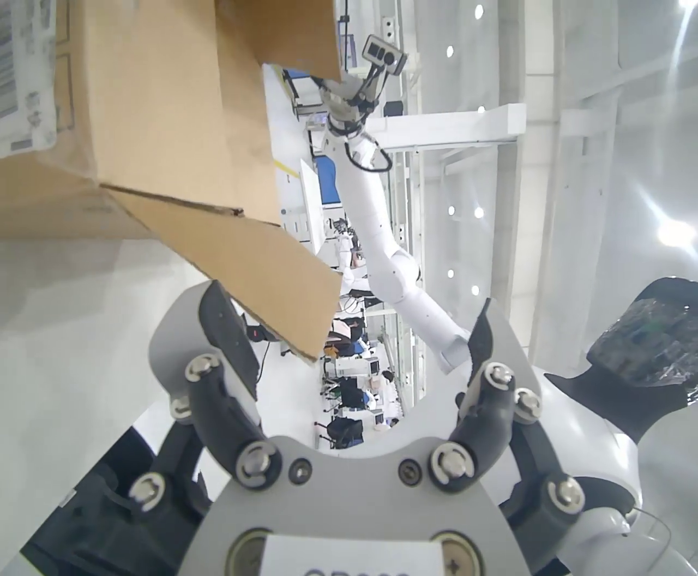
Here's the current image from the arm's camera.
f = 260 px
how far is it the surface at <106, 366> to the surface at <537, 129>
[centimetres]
approx 553.1 centimetres
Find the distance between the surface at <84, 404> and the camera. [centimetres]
Depth: 22.7 centimetres.
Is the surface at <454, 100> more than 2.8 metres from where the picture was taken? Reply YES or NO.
YES
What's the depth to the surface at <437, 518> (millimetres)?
That's 50 millimetres.
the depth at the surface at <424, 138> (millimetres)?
About 4606 millimetres from the camera.
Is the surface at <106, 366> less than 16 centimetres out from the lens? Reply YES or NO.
NO
